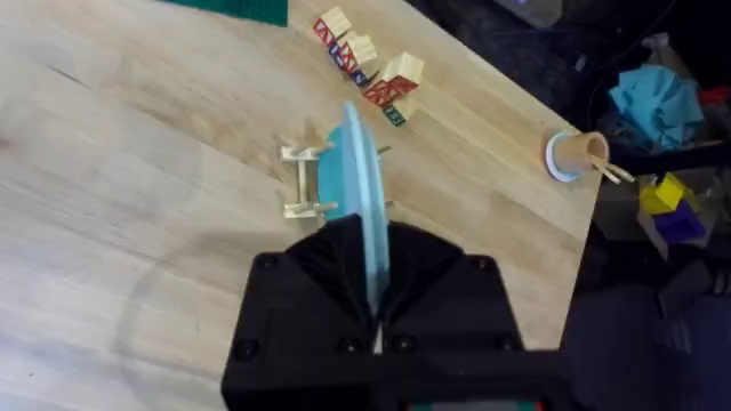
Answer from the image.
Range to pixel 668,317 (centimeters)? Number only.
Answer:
105.8
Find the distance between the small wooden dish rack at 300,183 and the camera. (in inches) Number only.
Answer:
19.4
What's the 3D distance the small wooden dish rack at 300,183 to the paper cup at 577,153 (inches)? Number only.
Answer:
16.4
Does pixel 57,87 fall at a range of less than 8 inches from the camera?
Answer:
no
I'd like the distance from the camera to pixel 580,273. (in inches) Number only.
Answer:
70.9
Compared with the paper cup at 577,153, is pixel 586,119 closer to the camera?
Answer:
no
